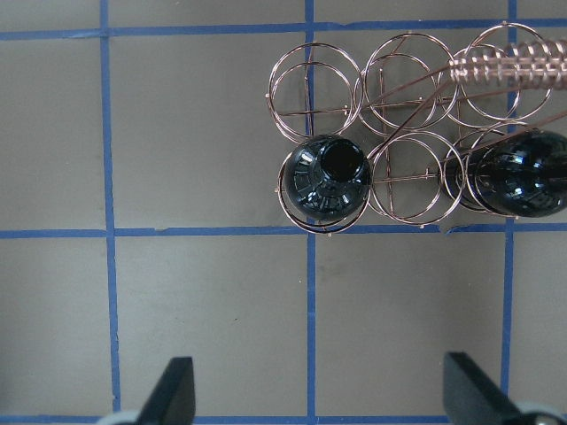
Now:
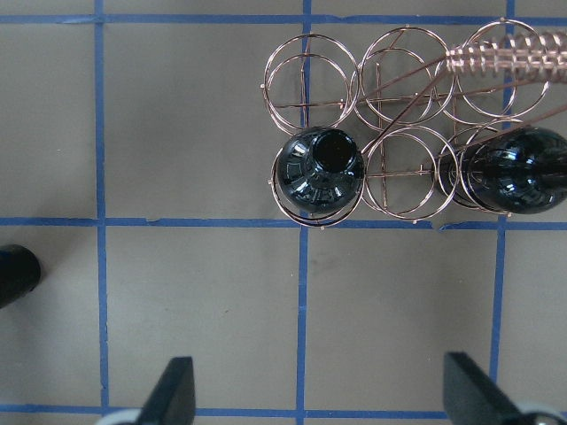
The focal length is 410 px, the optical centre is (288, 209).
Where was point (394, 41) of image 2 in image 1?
[397, 47]
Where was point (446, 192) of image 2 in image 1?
[453, 196]
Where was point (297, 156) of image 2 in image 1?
[304, 164]
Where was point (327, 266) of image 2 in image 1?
[335, 272]
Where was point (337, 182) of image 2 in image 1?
[344, 190]
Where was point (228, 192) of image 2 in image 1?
[234, 200]
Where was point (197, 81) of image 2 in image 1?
[202, 91]
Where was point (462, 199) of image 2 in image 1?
[469, 202]
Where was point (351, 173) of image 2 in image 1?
[358, 180]
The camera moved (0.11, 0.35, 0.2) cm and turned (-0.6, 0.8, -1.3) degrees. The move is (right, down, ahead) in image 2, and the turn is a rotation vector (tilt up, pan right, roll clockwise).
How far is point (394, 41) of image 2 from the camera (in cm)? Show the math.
Same point in image 1: (397, 47)
Lens distortion: small
Corrected for the turn = (397, 47) rotated by (0.6, -0.8, 1.3) degrees = (395, 45)
Disparity in y = 45 - 41 = 4 px, too small to triangulate
Depth ≈ 47.2 cm
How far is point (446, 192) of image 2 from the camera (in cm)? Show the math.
Same point in image 1: (453, 196)
Lens distortion: small
Corrected for the turn = (453, 196) rotated by (0.6, -0.8, 1.3) degrees = (447, 195)
Disparity in y = 195 - 192 = 3 px, too small to triangulate
Depth ≈ 43.4 cm
